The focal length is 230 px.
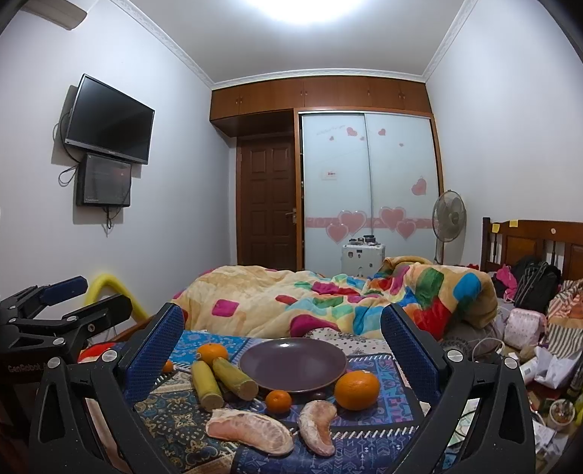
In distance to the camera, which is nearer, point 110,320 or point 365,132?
point 110,320

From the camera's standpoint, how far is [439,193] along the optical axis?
207.2 cm

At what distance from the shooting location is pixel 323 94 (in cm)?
218.9

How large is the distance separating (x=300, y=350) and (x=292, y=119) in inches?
103.51

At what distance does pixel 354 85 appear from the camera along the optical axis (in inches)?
83.65

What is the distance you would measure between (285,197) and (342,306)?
2.311m

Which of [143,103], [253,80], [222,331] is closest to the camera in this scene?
[222,331]

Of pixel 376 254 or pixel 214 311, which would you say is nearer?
pixel 214 311

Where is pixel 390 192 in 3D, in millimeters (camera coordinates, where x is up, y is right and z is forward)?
(445, 1002, 2176)

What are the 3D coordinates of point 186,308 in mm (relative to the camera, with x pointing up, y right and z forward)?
(-284, -414, 831)

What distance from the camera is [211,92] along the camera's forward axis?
92.87 inches

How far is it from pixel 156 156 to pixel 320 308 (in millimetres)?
1675

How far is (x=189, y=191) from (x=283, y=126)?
1434mm

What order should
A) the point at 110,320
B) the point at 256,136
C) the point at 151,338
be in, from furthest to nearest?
the point at 256,136 > the point at 110,320 > the point at 151,338

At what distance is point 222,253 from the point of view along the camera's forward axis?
9.516 feet

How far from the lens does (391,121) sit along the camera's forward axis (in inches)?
83.38

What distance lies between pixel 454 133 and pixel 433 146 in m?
0.414

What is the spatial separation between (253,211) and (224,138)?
1.086 metres

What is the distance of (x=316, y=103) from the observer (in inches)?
86.99

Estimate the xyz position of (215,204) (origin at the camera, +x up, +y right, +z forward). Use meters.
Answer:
(0.397, -0.913, 2.683)

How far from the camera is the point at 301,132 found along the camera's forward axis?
2.296 m

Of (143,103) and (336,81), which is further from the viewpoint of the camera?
(336,81)

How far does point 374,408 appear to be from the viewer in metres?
0.258
